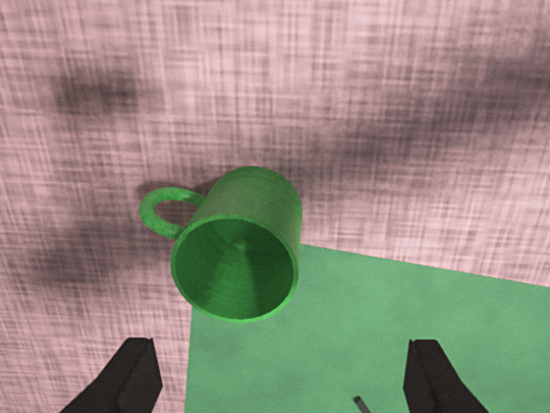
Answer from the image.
Of the two, point x=489, y=149 and the mug at x=235, y=251, the farther is the mug at x=235, y=251.
The distance between the lens and point x=54, y=407 is 45 cm.
Point x=499, y=297 appears at a camera distance of 33 cm.
Measured from the camera, point x=78, y=23 is 27 cm away.
The direct distance between the mug at x=235, y=251 and point x=34, y=300 works out to 22 cm.
Ranking point x=500, y=327 and point x=31, y=69 by depth, the farther comes out as point x=500, y=327.
